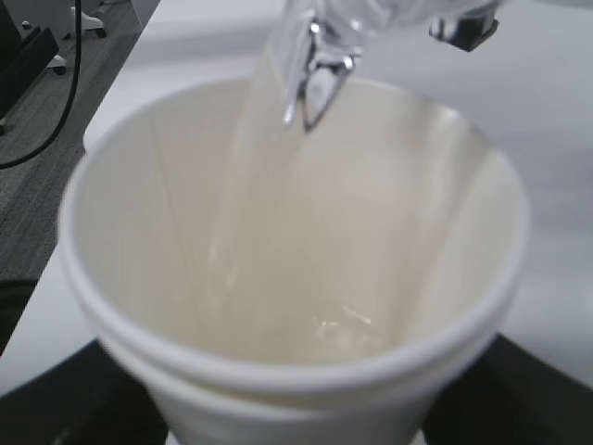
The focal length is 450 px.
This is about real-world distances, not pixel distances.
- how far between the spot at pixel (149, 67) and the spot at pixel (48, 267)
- 236 millimetres
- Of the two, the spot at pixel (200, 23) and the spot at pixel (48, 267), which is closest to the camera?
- the spot at pixel (48, 267)
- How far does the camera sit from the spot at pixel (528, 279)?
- 207 millimetres
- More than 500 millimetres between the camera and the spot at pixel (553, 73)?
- no
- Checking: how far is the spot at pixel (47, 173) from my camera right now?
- 1507 millimetres
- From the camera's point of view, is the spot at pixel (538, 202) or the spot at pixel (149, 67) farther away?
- the spot at pixel (149, 67)
